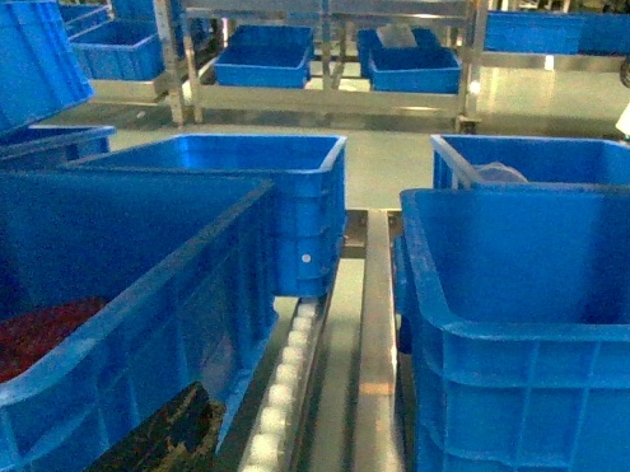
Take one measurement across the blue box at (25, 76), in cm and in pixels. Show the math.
Real span: about 19.3 cm
Edge pixels: (21, 2), (28, 124)
Span in the image = sqrt((28 - 21)^2 + (124 - 2)^2) = 122 px
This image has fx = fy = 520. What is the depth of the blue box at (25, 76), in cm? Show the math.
Distance = focal length * real span / span in the image = 520 * 19.3 / 122 = 82.3 cm
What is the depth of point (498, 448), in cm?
26.3
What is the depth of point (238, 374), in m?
0.463
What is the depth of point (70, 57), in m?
0.872
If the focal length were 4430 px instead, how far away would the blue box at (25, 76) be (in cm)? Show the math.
Distance = focal length * real span / span in the image = 4430 * 19.3 / 122 = 700.8 cm
